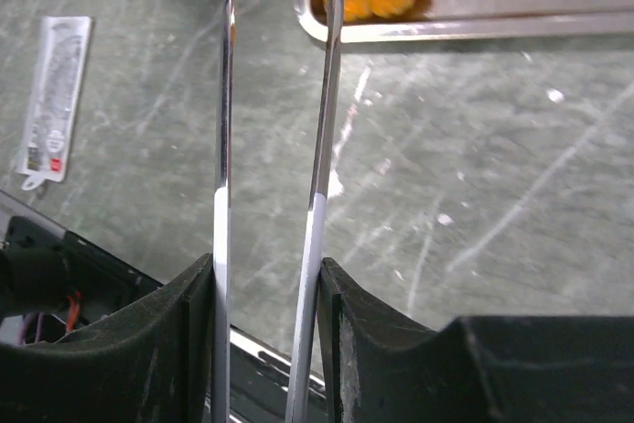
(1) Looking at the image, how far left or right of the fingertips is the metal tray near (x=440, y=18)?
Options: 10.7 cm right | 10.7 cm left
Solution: 10.7 cm right
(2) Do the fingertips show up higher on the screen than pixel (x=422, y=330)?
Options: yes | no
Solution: yes
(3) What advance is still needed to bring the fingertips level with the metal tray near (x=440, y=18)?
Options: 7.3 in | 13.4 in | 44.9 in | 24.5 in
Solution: 7.3 in
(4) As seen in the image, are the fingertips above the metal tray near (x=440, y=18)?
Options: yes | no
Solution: no
